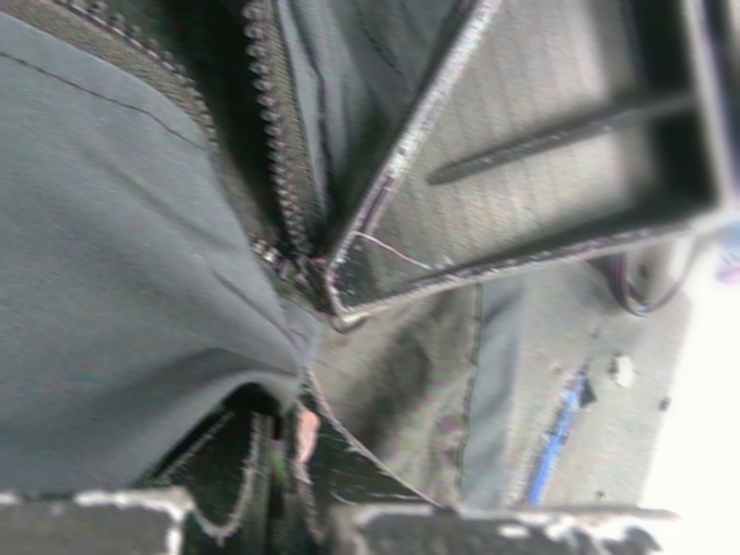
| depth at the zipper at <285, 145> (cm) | 15.5 |
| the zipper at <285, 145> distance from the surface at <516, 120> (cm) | 5.6 |
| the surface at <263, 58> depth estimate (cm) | 15.2 |
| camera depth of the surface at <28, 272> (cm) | 12.2 |
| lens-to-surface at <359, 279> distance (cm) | 14.4 |
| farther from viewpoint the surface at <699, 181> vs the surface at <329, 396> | surface at <329, 396> |
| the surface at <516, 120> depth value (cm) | 13.2 |
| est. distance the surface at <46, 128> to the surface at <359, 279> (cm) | 7.6 |
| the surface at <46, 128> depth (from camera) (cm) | 12.4 |
